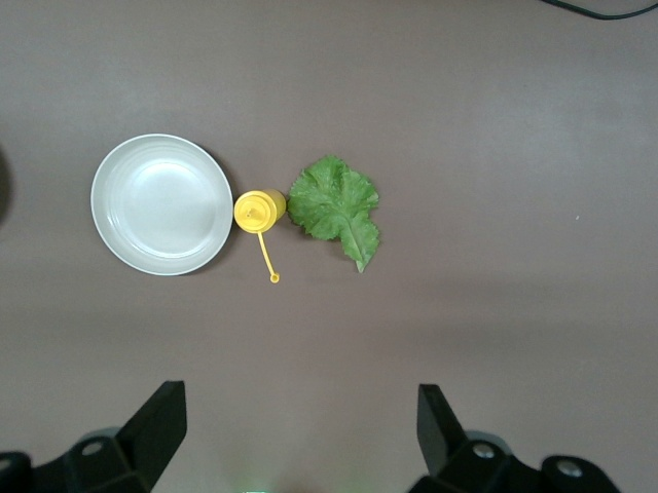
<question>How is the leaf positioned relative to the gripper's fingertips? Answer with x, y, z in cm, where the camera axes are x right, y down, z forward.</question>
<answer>[1.2, -12.7, 40.6]</answer>
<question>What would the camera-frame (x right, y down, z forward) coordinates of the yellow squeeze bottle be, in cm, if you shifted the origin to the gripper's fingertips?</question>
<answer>[-6.6, -10.1, 26.5]</answer>
